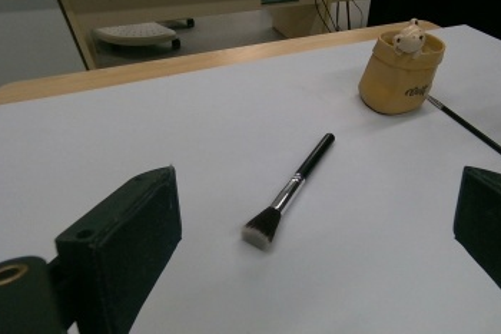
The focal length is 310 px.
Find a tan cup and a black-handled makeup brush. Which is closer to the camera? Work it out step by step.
Tan cup: at (395, 83), depth ≈ 34.6 cm
Black-handled makeup brush: at (258, 231), depth ≈ 22.5 cm
Depths: 22.5 < 34.6
Closer to the camera: black-handled makeup brush
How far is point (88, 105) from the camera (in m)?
0.35
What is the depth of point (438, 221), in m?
0.26
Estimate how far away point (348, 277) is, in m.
0.22
